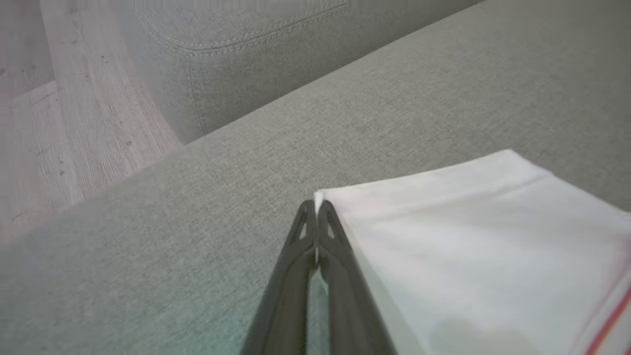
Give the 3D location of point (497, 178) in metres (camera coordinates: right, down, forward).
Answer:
(0.099, -0.005, 0.129)

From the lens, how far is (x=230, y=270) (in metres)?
0.11

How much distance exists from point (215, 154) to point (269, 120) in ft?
0.14

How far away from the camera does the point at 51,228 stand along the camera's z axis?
13.4 cm

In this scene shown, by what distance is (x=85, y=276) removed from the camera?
0.372 ft

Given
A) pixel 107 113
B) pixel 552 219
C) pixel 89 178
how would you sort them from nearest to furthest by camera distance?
pixel 552 219 → pixel 89 178 → pixel 107 113

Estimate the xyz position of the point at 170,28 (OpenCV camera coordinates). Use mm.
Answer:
(-147, -162, 237)

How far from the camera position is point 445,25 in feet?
0.70

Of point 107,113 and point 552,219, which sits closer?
point 552,219

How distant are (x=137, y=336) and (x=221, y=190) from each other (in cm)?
7.5

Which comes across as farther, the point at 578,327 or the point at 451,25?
the point at 451,25

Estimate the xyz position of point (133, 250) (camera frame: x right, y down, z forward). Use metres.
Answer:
(-0.092, 0.032, 0.119)

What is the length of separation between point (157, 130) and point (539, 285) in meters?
0.70

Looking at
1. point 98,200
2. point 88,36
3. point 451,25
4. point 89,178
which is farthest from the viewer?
point 88,36

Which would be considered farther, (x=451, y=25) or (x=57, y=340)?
(x=451, y=25)

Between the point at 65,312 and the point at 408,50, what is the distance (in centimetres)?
27.3

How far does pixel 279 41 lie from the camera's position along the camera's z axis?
0.25 meters

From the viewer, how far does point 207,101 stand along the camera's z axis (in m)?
0.26

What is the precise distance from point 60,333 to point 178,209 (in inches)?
2.88

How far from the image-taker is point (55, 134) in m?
0.57

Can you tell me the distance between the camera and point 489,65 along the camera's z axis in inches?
6.84

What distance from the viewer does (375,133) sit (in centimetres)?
14.6

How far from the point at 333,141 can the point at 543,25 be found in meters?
0.23
